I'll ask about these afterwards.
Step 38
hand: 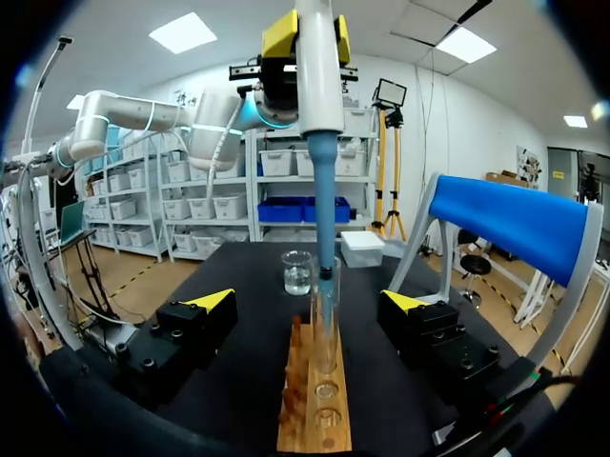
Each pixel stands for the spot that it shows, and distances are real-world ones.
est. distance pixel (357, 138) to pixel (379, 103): 0.39 m.
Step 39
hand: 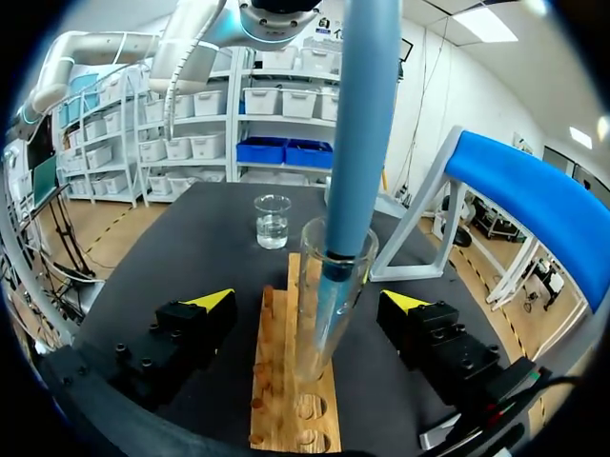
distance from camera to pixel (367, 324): 0.24 m.
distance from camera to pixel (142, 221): 1.57 m.
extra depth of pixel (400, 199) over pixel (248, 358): 2.26 m.
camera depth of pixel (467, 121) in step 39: 1.96 m.
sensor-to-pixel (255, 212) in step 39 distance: 0.48 m.
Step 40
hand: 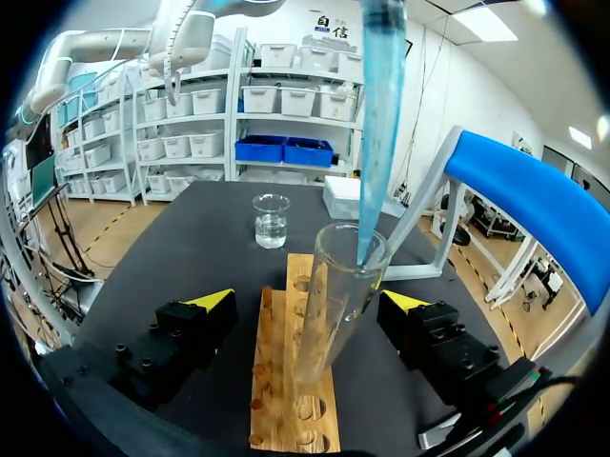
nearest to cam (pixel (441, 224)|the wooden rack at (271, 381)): The wooden rack at (271, 381).
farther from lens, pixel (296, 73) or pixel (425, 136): Pixel (425, 136).
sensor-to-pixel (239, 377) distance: 0.16 m.
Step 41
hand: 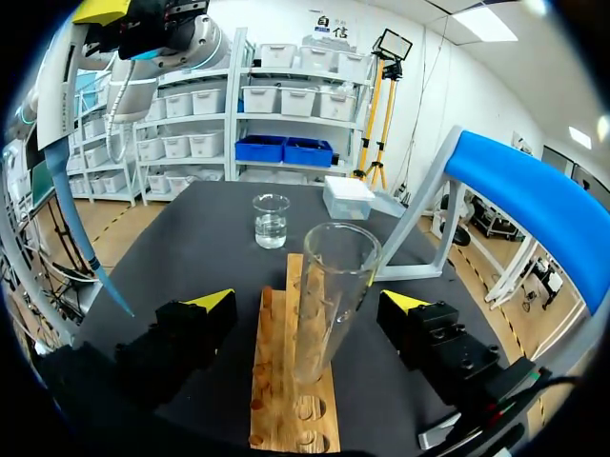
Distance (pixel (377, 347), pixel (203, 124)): 2.45 m.
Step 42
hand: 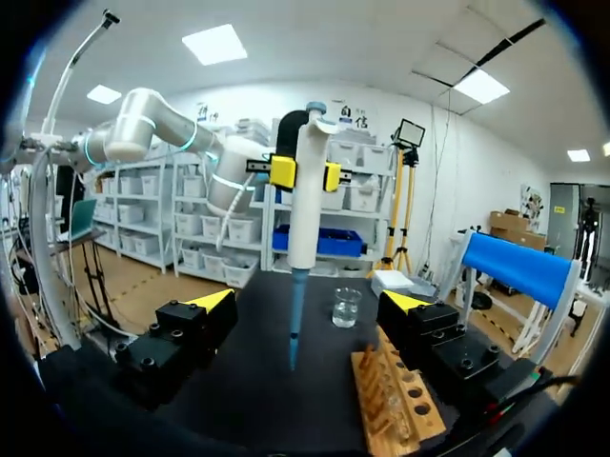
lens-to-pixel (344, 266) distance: 2.34 m.
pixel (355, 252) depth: 1.83 m.
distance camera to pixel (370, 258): 1.89 m.
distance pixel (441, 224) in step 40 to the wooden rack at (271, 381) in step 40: 1.83 m.
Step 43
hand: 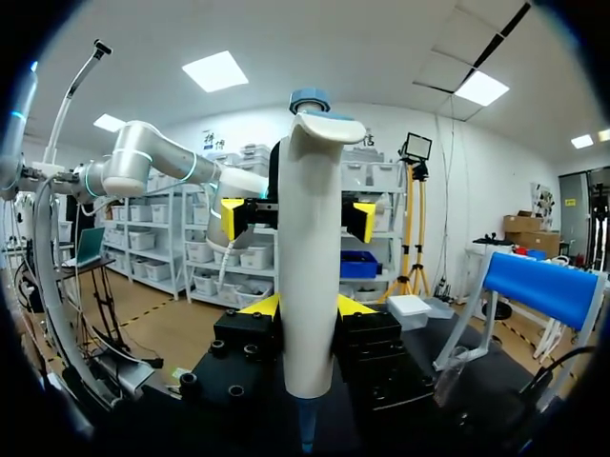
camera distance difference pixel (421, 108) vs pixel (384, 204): 0.54 m.
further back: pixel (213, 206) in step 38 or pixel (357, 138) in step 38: Pixel (213, 206) in step 38.
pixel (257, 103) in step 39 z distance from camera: 1.39 m.
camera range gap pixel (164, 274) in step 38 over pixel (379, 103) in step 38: 0.37 m.
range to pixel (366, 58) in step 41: 1.23 m.
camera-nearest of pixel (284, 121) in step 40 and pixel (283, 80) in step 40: Pixel (283, 80) in step 40.
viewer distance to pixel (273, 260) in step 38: 0.59 m.
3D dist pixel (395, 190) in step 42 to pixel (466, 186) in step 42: 1.69 m.
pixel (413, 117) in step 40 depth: 1.99 m.
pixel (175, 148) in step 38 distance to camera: 1.73 m.
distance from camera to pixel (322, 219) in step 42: 2.43 m.
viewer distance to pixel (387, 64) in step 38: 1.89 m.
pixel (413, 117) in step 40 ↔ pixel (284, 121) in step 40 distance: 1.56 m.
